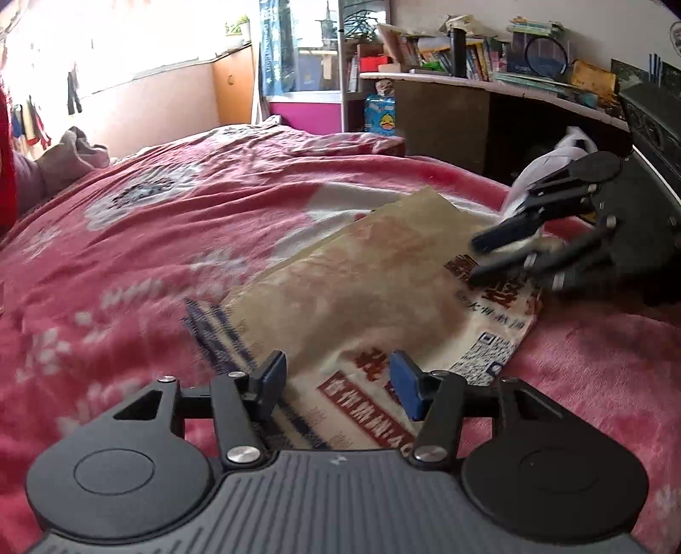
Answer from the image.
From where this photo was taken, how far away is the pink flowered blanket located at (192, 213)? Around 31.1cm.
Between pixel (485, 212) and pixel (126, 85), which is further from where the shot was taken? Pixel (126, 85).
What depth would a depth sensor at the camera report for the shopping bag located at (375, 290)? Around 19.5cm.
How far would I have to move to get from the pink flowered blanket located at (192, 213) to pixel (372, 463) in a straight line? Around 32.1cm.
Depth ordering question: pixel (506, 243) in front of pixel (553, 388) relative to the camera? No.
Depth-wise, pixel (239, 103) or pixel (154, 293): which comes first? Pixel (154, 293).
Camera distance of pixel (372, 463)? Around 5.8cm.
